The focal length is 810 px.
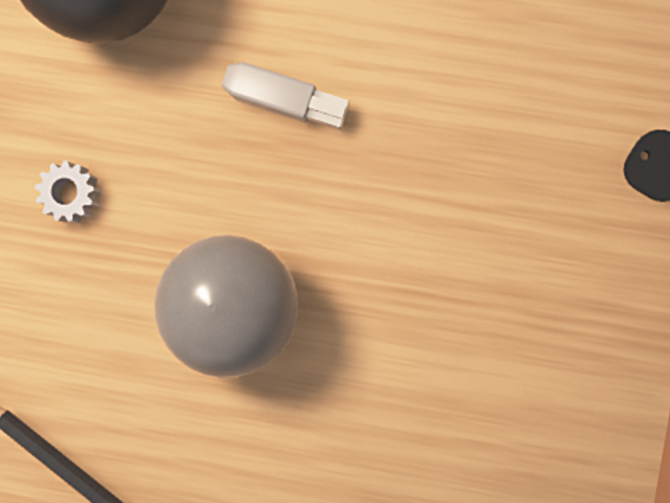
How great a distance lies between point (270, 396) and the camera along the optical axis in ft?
1.137

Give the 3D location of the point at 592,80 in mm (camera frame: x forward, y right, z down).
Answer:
(345, 108, -71)

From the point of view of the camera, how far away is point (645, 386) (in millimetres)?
338

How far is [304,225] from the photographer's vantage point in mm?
349

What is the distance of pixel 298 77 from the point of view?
35.2 centimetres

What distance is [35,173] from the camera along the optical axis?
35.7 centimetres

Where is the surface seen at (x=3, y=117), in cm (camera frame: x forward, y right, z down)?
(35.9, -14.7, -5.9)

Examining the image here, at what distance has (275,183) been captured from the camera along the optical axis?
35.1 centimetres

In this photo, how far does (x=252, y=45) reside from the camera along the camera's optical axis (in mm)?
354

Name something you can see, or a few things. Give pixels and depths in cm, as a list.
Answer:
- gear (55, 187): 35.0 cm
- ball (226, 305): 29.3 cm
- plug (283, 95): 34.0 cm
- pencil (73, 475): 34.1 cm

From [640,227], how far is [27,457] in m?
0.282

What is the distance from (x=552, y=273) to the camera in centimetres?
34.2
